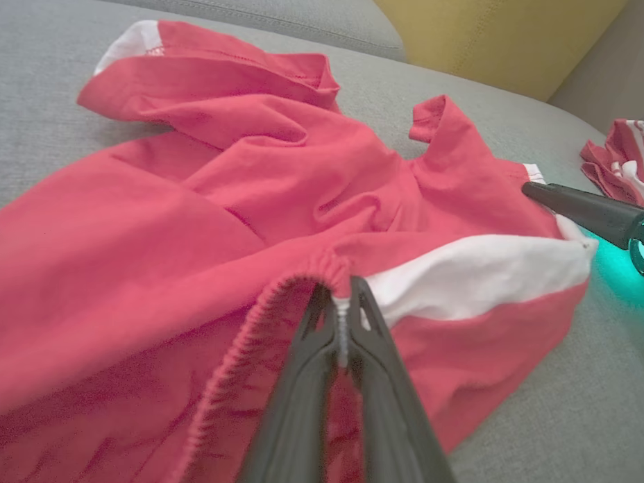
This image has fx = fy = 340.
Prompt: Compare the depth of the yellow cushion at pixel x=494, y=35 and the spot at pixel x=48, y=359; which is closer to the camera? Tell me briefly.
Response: That would be the spot at pixel x=48, y=359.

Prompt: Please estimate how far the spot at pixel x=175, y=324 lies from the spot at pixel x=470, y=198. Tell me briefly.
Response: I get 0.164 metres.

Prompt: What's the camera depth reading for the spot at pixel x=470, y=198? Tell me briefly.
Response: 0.190 metres from the camera.

